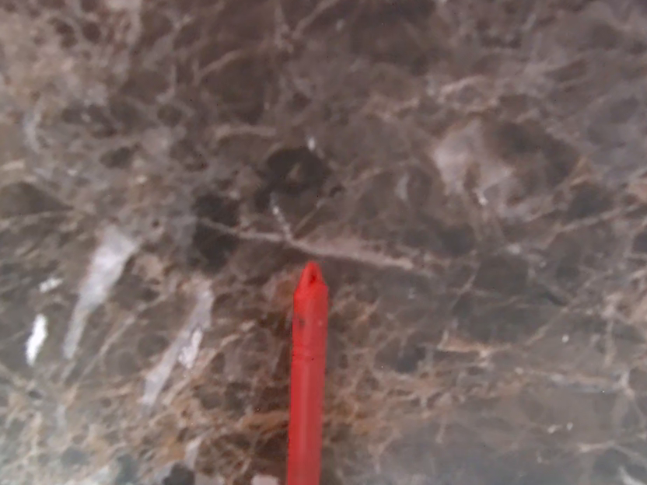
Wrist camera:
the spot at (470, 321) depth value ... 9.7 cm.
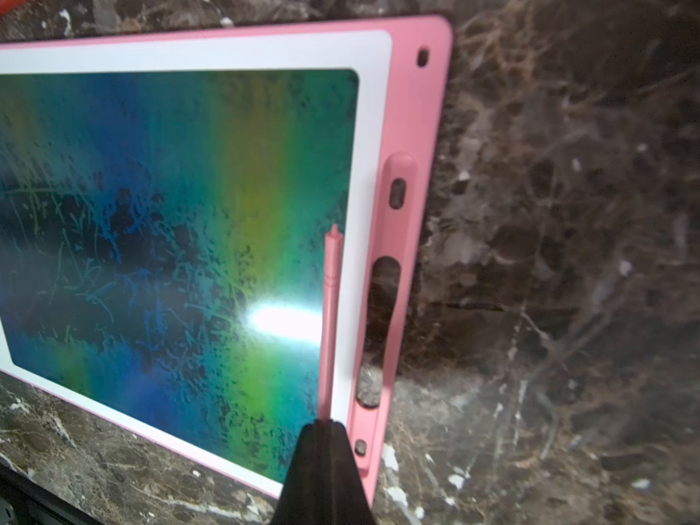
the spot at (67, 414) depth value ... 18.3 cm.
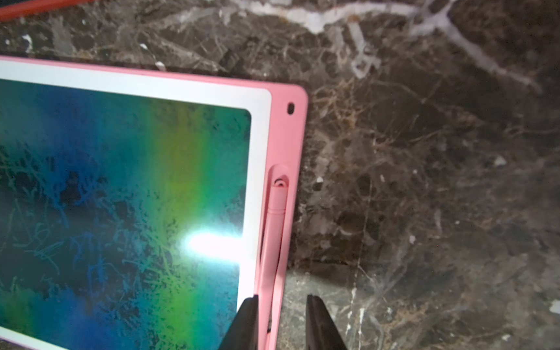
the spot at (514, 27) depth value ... 8.2 cm.
